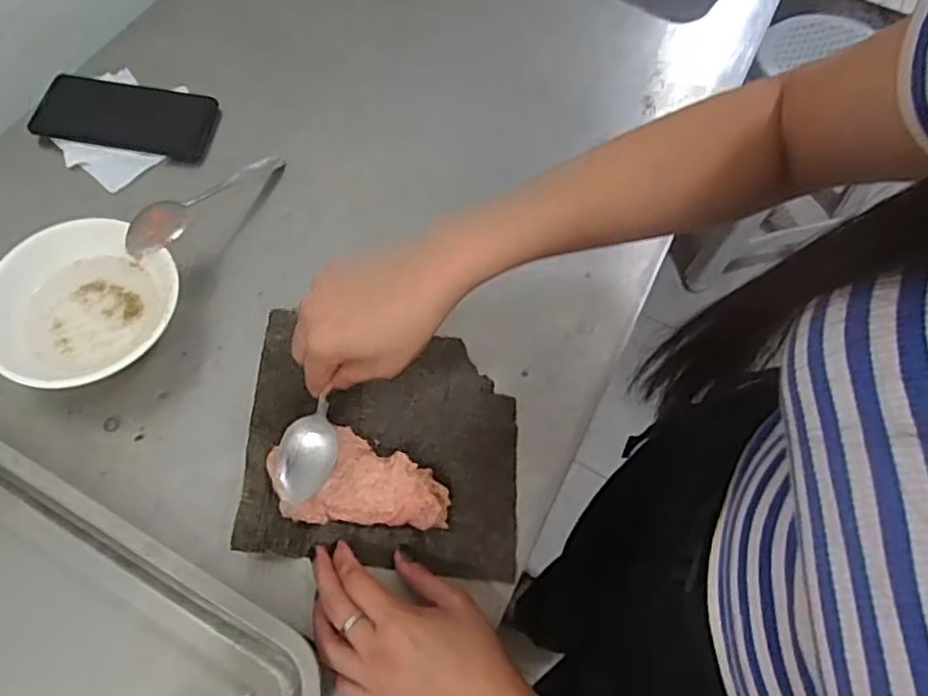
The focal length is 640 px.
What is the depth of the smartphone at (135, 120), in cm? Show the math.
Edges: (38, 103), (215, 134)
Actual size across the line of sight ≈ 17.6 cm
Size in pixels = √((215 - 38)² + (134 - 103)²) = 180 px
Depth = focal length × actual size / size in pixels = 640 × 17.6 / 180 = 62.6 cm
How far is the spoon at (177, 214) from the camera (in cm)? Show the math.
Edges: (129, 256), (277, 157)
Actual size across the line of sight ≈ 15.6 cm
Size in pixels = √((277 - 129)² + (256 - 157)²) = 178 px
Depth = focal length × actual size / size in pixels = 640 × 15.6 / 178 = 56.1 cm
